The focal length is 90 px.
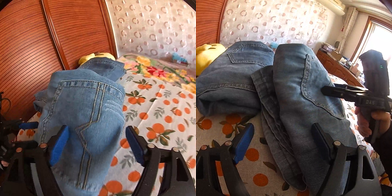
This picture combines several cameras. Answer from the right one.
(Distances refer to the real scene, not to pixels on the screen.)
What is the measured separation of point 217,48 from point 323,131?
77.3cm

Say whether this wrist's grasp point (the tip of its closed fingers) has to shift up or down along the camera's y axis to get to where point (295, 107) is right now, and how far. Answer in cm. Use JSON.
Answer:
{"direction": "up", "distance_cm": 2.8}

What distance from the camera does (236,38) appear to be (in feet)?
4.17

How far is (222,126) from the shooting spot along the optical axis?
103mm

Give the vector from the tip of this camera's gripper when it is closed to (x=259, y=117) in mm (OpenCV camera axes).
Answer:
(-40, -7, 16)

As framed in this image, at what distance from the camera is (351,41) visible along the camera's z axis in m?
1.50

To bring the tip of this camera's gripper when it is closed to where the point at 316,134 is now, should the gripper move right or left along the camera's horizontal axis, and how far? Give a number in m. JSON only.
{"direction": "right", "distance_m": 0.040}

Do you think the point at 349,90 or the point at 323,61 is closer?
the point at 349,90

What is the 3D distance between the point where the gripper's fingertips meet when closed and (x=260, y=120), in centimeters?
4.0

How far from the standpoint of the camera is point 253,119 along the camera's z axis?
0.448 ft

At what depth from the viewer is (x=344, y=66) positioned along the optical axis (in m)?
1.55

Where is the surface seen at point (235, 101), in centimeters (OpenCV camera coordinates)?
(-7.8, 0.5, 10.6)

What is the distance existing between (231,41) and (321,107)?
6.643 feet

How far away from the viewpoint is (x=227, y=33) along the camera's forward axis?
1.10 m

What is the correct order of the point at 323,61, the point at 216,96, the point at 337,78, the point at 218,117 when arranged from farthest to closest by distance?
the point at 323,61, the point at 337,78, the point at 218,117, the point at 216,96

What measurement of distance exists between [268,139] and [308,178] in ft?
0.24

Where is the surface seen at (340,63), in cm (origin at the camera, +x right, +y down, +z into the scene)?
(89.5, -66.5, 154.4)

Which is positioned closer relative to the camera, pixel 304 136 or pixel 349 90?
pixel 304 136

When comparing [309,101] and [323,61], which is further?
[323,61]

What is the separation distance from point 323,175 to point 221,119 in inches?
6.27

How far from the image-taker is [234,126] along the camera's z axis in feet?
0.37

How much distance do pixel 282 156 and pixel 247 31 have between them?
1.96 meters

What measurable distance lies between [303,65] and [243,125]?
0.13 metres

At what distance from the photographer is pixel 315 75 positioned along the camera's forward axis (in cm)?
14.4

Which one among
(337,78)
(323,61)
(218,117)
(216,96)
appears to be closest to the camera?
(216,96)

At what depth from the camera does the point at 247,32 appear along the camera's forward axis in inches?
50.63

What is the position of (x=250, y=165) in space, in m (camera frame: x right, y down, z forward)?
(-0.053, 0.087, 0.086)
